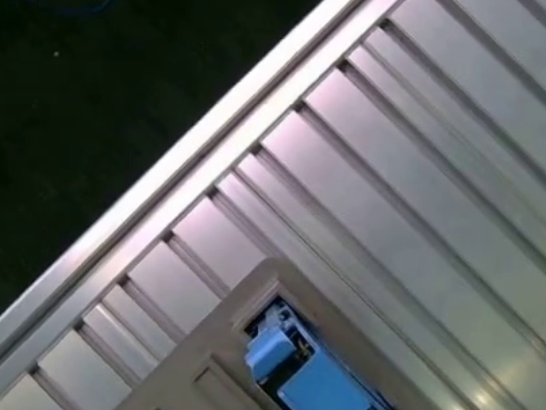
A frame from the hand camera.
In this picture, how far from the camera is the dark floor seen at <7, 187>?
45.4 inches
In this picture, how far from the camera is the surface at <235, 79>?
46.6 inches
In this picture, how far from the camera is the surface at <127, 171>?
45.6 inches
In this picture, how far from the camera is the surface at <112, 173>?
45.6 inches
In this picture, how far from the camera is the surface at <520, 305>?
13.4 inches
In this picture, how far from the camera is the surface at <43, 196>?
45.4 inches
